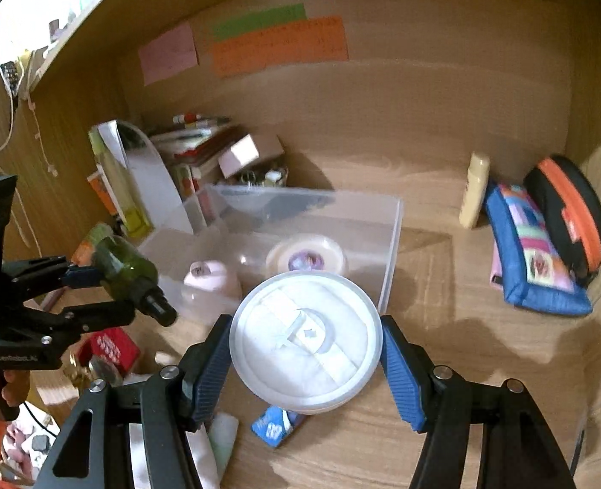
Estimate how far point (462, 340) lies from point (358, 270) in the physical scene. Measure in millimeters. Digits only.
135

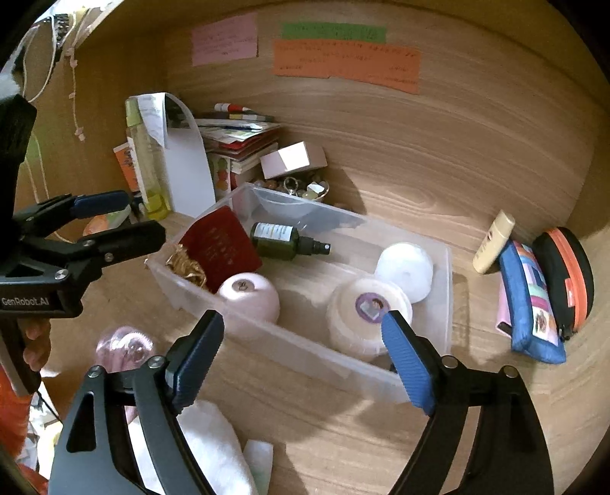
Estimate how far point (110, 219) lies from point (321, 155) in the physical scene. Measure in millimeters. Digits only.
375

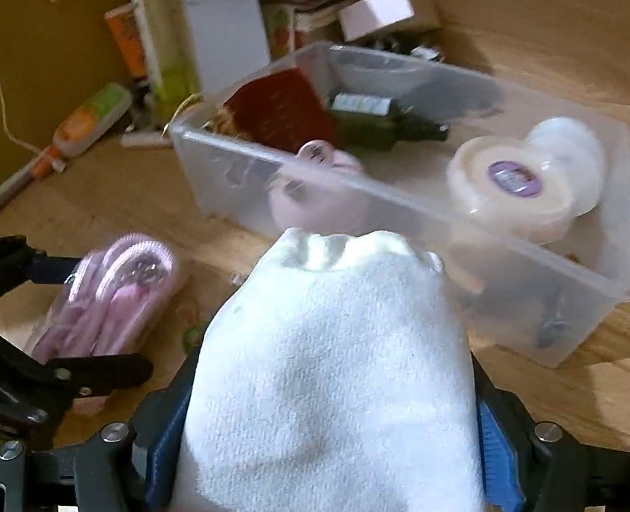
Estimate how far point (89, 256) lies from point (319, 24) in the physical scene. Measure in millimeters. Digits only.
272

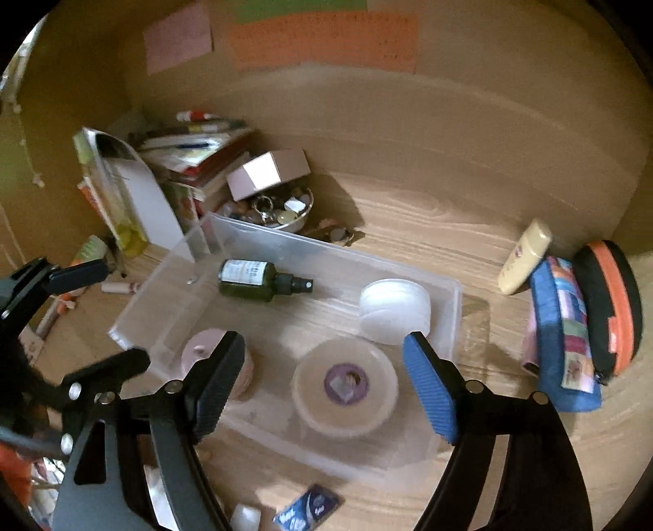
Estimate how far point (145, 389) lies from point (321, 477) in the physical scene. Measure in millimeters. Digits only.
195

